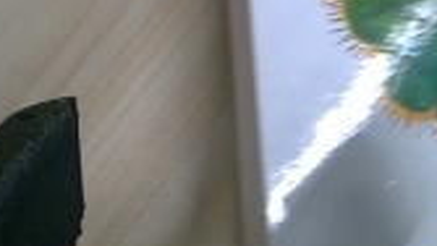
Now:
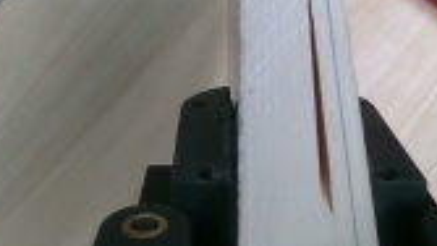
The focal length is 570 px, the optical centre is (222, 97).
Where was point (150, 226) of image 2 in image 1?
on the gripper
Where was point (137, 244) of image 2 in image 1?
on the gripper
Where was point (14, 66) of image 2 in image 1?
out of view
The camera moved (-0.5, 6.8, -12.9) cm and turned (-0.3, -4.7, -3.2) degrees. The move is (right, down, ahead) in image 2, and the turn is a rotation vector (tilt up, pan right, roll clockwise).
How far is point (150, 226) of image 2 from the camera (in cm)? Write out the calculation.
Same point in image 1: it moves with the camera, so can't triangulate
Depth ~ 7.6 cm
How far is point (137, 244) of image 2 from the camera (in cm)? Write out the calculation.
Same point in image 1: it moves with the camera, so can't triangulate
Depth ~ 7.0 cm
